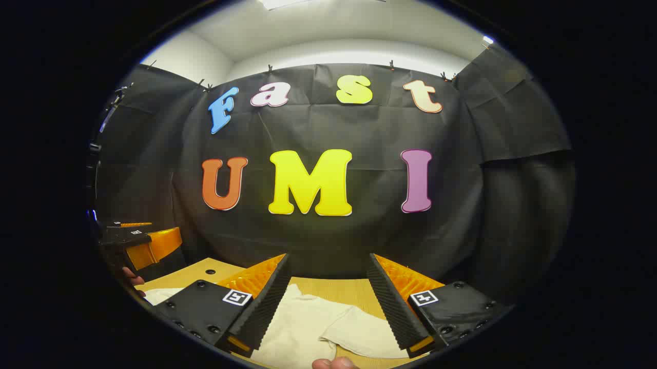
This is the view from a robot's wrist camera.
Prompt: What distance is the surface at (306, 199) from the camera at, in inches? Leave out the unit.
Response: 27.0

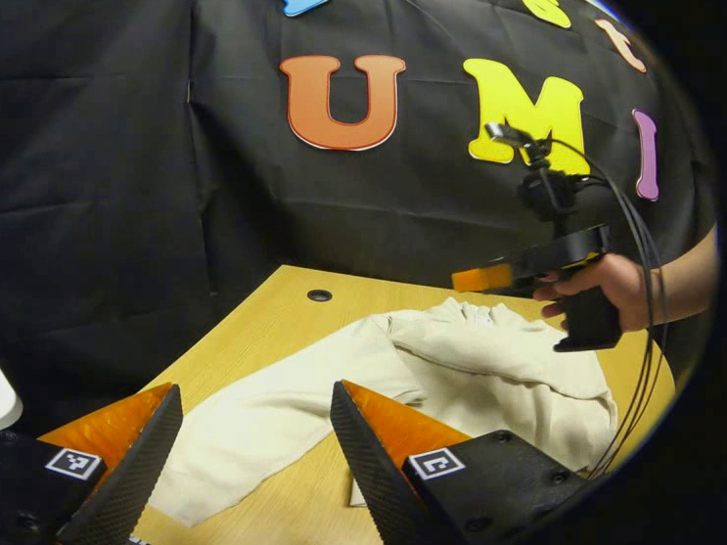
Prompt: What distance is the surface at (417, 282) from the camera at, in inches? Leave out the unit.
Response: 30.5

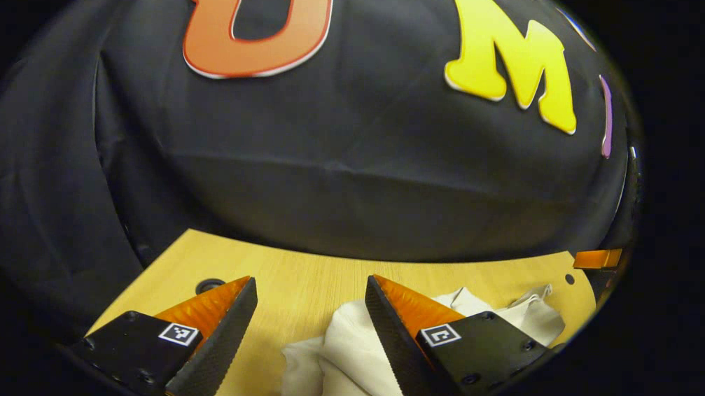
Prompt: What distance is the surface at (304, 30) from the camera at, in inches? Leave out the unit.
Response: 9.0

